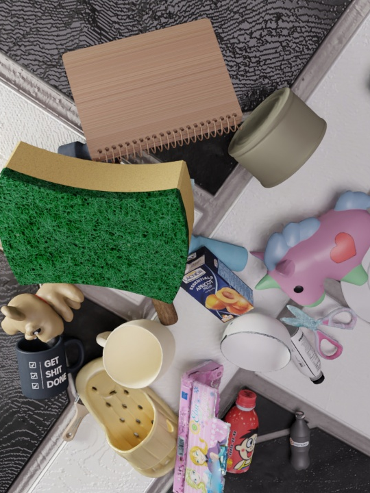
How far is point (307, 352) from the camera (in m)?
1.04
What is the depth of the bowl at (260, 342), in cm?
101.0
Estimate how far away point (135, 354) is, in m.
0.92
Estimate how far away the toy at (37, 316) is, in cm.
92.7
